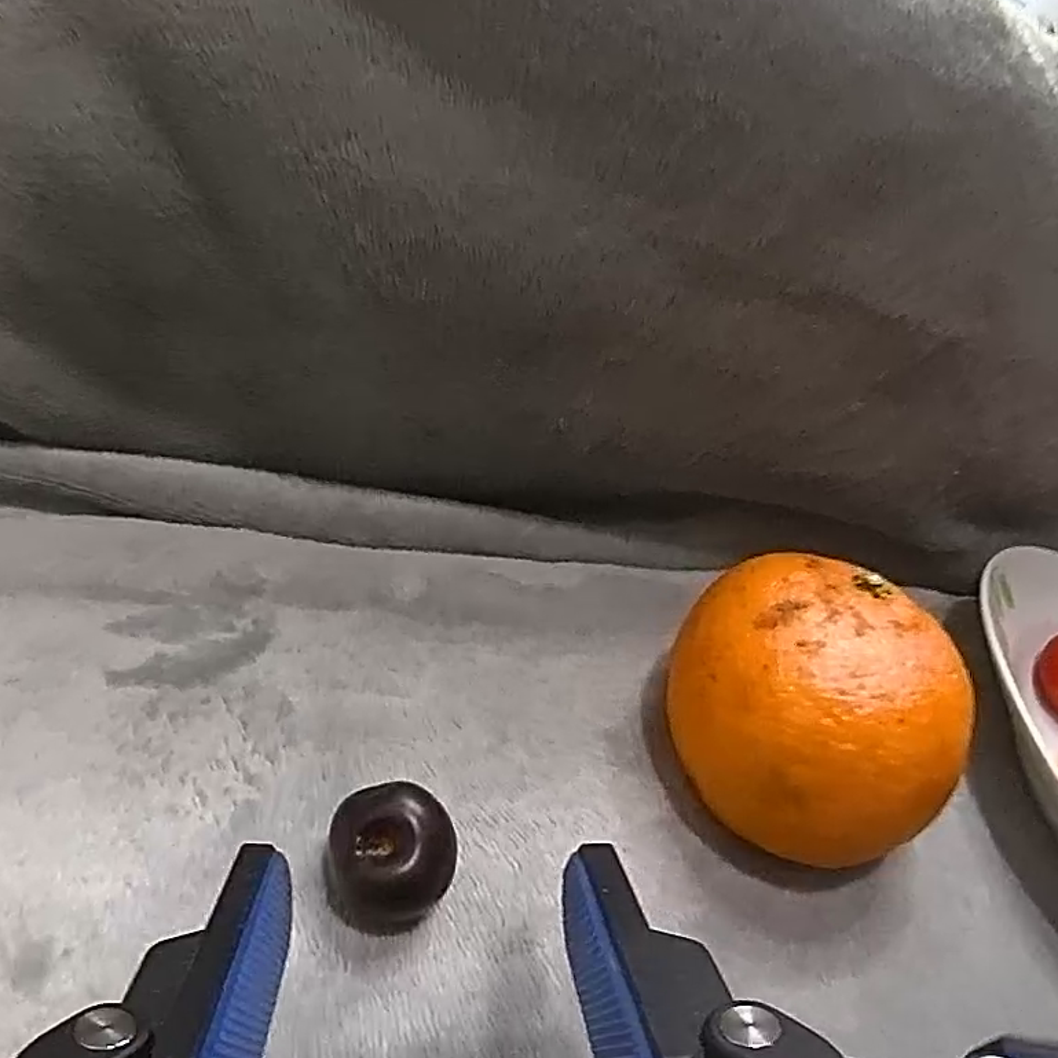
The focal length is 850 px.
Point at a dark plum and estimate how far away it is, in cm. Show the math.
Location: (391, 853)
Opposite edges: (390, 783), (390, 933)
Size in pixels = 933 - 783 = 150 px
True size ~ 2.7 cm
Distance from the camera = focal length * true size / size in pixels = 850 * 2.7 / 150 = 15.3 cm
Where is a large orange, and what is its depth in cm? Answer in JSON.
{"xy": [820, 706], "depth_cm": 14.8}
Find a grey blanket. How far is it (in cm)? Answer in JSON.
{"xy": [308, 149], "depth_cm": 14.2}
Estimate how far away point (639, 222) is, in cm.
15.9
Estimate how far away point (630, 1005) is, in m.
0.086
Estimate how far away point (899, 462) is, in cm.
21.8
